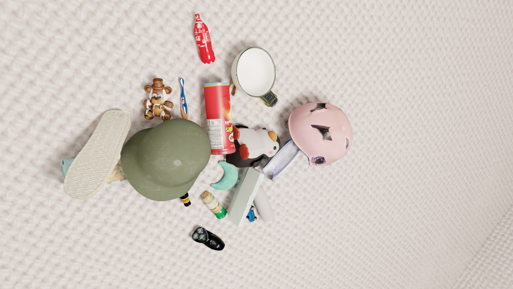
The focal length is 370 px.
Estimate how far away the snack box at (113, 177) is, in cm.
103.4
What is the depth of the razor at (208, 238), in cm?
128.6
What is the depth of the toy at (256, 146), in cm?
123.1
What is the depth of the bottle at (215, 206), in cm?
126.2
